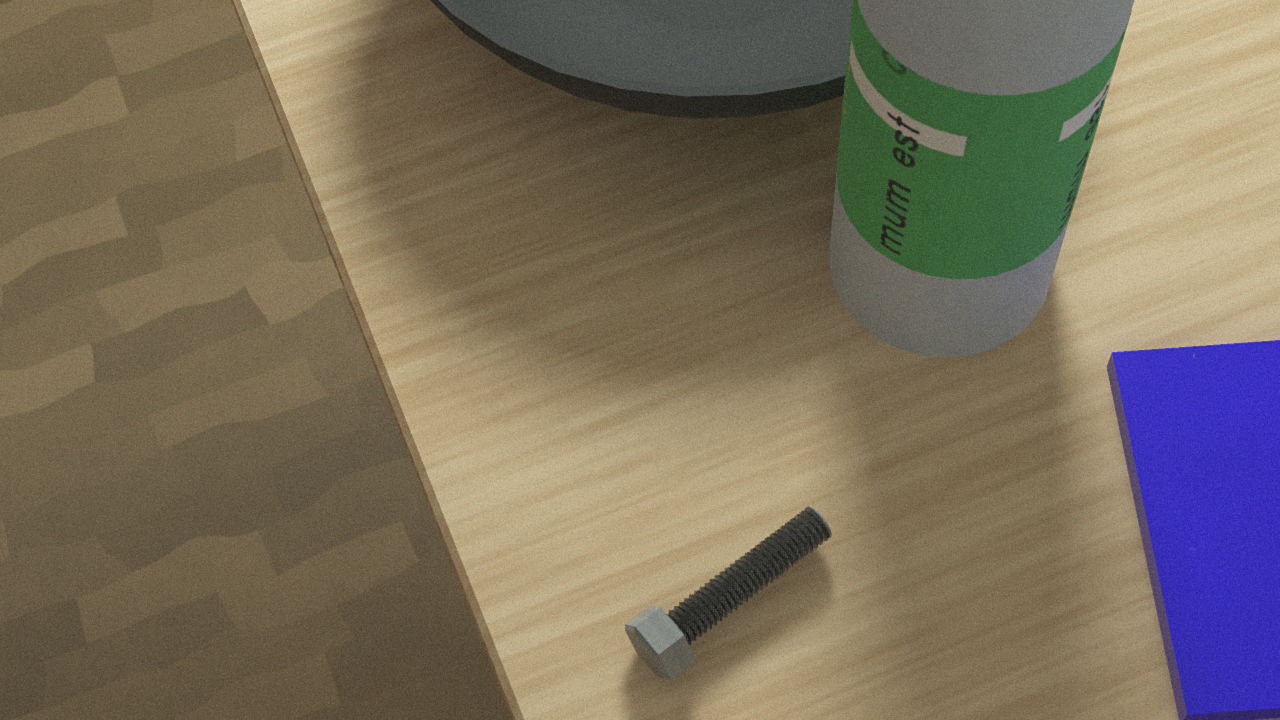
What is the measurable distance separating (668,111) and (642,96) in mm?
11

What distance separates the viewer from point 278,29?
0.560m

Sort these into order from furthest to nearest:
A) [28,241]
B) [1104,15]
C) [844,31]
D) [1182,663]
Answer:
[28,241] → [844,31] → [1182,663] → [1104,15]

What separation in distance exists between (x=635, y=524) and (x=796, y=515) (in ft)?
0.136

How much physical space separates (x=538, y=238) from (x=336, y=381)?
1.034 m

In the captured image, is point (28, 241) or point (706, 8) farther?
point (28, 241)

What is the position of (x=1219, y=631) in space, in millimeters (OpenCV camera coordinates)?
(138, 65, 452)

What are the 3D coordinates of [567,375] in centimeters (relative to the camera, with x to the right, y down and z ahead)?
(-1.9, 0.4, 50.1)

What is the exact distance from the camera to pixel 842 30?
0.544 metres

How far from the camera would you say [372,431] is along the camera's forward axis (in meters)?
1.509

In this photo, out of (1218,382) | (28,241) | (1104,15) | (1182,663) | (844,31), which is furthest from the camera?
(28,241)

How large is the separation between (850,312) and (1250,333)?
0.105 metres

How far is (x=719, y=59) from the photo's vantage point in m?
0.542

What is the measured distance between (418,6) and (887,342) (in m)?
0.176

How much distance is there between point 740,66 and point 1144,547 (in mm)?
177

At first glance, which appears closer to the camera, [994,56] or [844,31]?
[994,56]

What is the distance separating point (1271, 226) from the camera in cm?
51.5

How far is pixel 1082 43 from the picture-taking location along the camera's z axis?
389 mm

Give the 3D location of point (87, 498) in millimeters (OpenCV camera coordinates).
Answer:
(-435, 109, 1490)

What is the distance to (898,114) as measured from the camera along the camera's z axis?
0.418 metres

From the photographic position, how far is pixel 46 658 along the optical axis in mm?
1428

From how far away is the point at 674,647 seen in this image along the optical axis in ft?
1.471

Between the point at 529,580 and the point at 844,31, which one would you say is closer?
the point at 529,580
